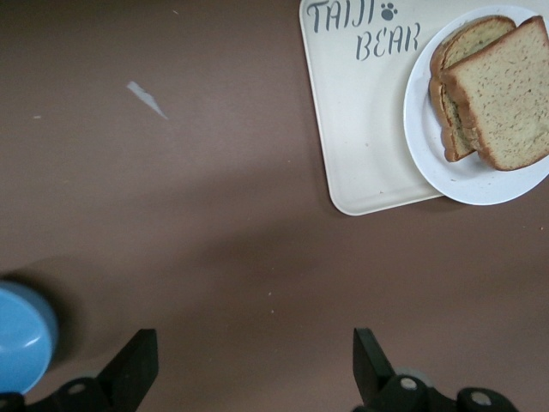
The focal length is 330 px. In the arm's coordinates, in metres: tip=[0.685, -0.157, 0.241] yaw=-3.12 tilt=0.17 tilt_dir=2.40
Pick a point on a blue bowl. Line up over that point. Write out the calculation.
Blue bowl: at (29, 330)
Going straight down, the gripper lands at: (243, 221)
Offset right in the picture ≈ -0.247 m
Offset up in the picture ≈ -0.111 m
Picture right, in the arm's axes = (cos(yaw), sin(yaw)) = (cos(-3.12), sin(-3.12)) = (-1.000, -0.022)
Picture up, in the arm's axes = (-sin(yaw), cos(yaw)) = (0.022, -1.000)
Move = offset right * picture right + offset up * picture up = -0.247 * (-1.000, -0.022) + (-0.111) * (0.022, -1.000) = (0.245, 0.116) m
New position = tip + move = (0.685, -0.157) + (0.245, 0.116) = (0.930, -0.041) m
Length of the move = sqrt(0.245^2 + 0.116^2) = 0.271 m
Lined up before moving (within 0.02 m)? 0.271 >= 0.02, so no
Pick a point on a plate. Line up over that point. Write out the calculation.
Plate: at (467, 180)
Going straight down, the gripper lands at: (243, 221)
Offset right in the picture ≈ 0.280 m
Offset up in the picture ≈ 0.040 m
Picture right, in the arm's axes = (cos(yaw), sin(yaw)) = (cos(-3.12), sin(-3.12)) = (-1.000, -0.022)
Picture up, in the arm's axes = (-sin(yaw), cos(yaw)) = (0.022, -1.000)
Move = offset right * picture right + offset up * picture up = 0.280 * (-1.000, -0.022) + 0.040 * (0.022, -1.000) = (-0.279, -0.046) m
New position = tip + move = (0.685, -0.157) + (-0.279, -0.046) = (0.406, -0.203) m
Length of the move = sqrt((-0.279)^2 + (-0.046)^2) = 0.283 m
Lined up before moving (within 0.02 m)? 0.283 >= 0.02, so no
